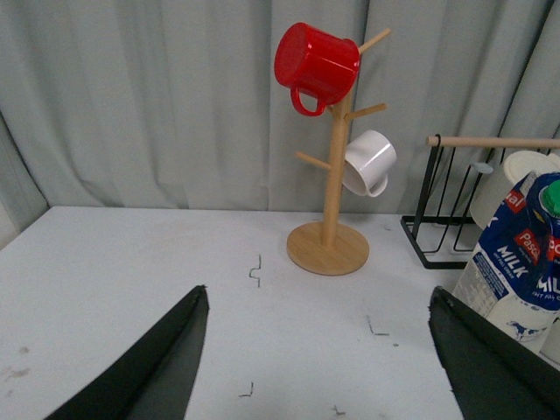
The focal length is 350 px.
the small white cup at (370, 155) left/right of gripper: right
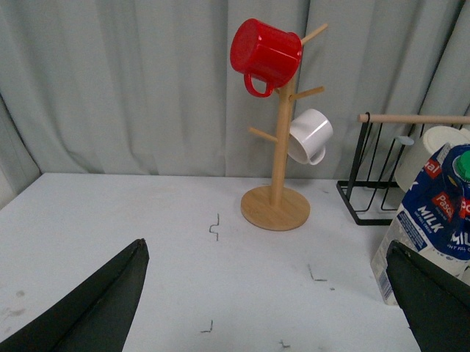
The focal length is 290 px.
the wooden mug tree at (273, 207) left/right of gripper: right
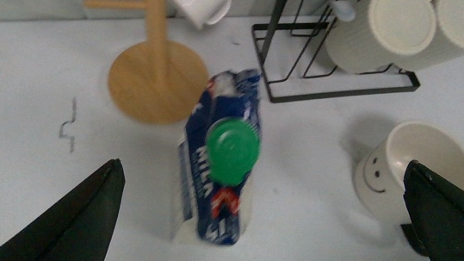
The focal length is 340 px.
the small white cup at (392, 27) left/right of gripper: right
